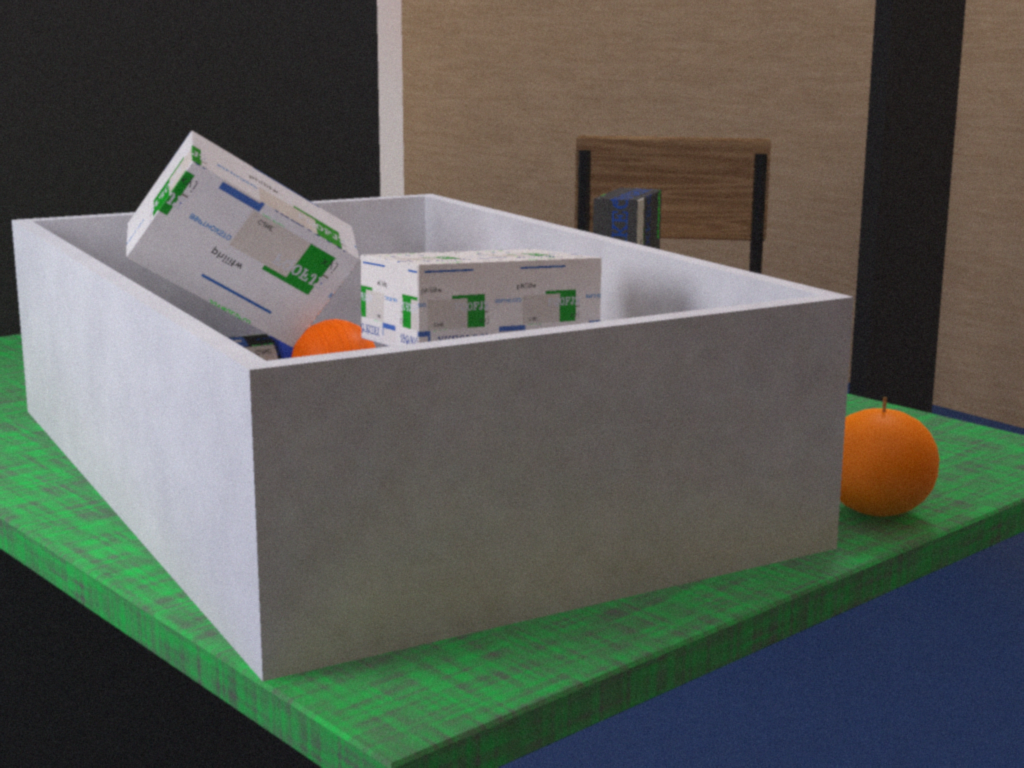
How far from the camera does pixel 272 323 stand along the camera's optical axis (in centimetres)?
122.2

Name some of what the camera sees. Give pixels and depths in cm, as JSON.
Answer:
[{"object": "box", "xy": [241, 240], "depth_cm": 117.5}]

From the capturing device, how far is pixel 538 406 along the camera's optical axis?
79.8 centimetres

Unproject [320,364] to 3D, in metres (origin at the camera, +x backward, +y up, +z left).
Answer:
(-0.726, 0.010, 0.098)

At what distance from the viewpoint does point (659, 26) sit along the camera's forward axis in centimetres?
487.1

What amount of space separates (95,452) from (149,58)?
2.311 feet

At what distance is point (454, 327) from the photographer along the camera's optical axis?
36.95 inches

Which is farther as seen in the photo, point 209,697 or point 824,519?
point 209,697

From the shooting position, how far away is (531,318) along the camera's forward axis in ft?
3.17

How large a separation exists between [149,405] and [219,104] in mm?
859

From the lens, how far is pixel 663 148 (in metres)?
3.07

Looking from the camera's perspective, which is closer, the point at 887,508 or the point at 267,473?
the point at 267,473

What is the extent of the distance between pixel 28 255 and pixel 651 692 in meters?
0.67

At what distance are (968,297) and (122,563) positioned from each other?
3.50 metres

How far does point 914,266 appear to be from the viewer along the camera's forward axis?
122.93 inches

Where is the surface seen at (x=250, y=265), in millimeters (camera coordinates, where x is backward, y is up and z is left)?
(-1189, 99, 219)

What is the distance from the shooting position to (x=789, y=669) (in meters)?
2.48

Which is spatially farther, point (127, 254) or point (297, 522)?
point (127, 254)
